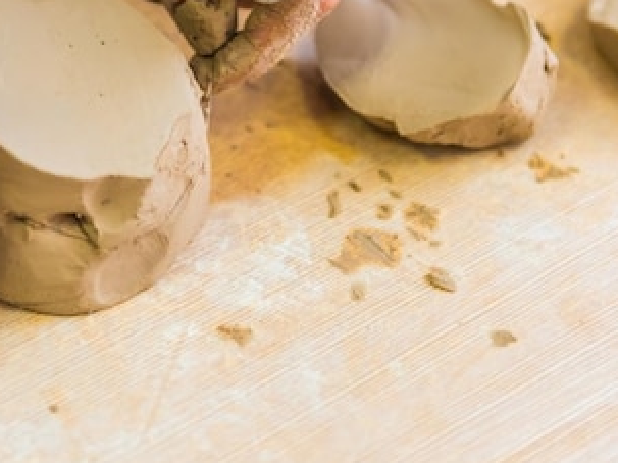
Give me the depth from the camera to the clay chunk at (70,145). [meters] 0.559 m
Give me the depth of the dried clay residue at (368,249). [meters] 0.612 m
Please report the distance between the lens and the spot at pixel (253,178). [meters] 0.633 m
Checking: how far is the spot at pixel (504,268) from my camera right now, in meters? 0.609 m
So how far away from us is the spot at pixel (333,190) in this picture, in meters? 0.631 m
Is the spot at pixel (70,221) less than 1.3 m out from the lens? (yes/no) Yes
